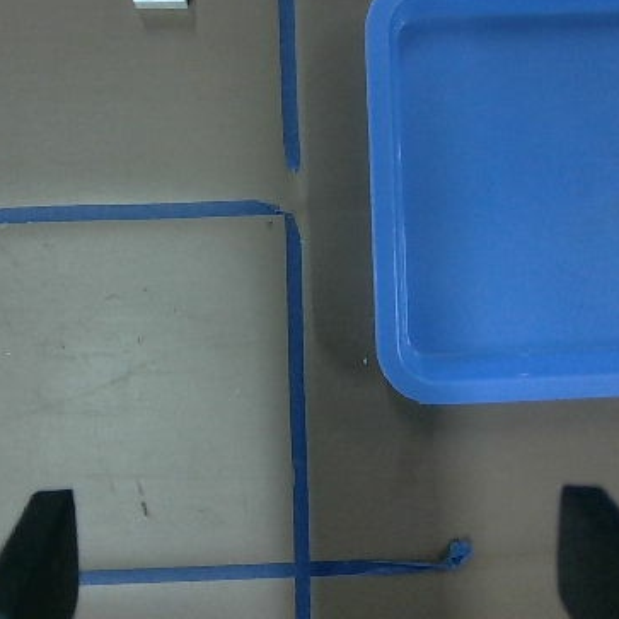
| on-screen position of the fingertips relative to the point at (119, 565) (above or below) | above |
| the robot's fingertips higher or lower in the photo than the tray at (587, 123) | lower |
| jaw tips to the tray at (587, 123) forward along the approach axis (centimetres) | 34.7 |
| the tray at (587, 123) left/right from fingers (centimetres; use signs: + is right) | 19.4 |
